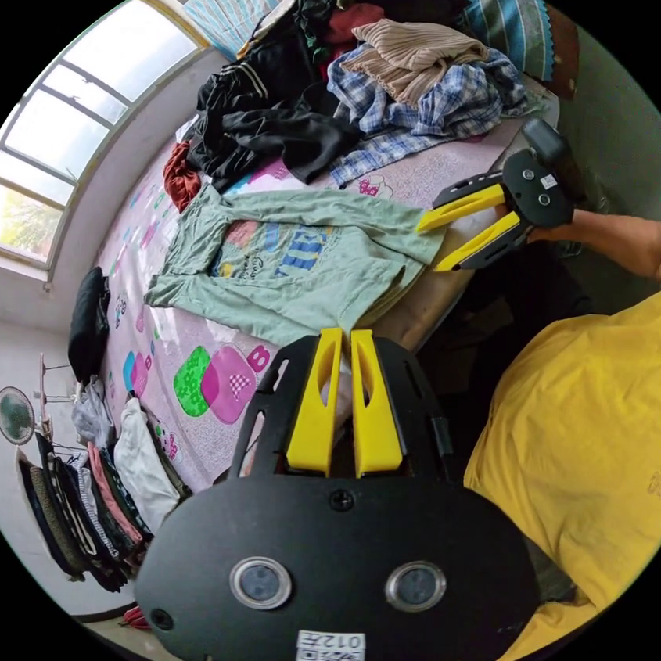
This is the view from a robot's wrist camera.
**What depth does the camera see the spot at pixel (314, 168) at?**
39.8 cm

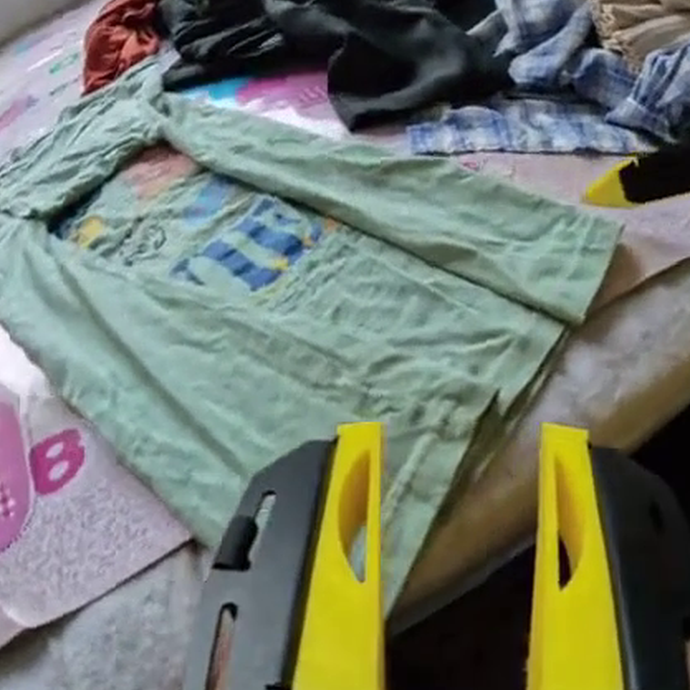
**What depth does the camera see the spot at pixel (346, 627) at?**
6.6 cm

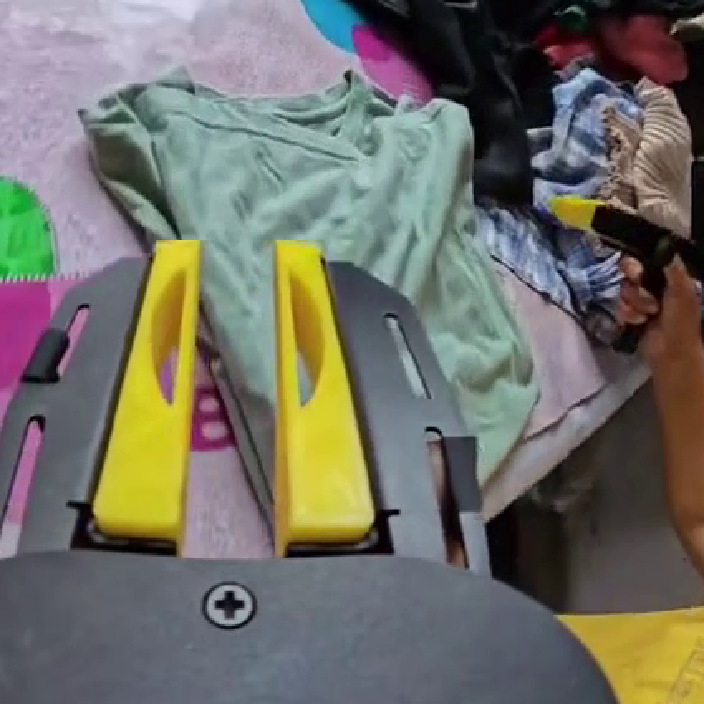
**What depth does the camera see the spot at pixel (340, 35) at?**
44.6 cm

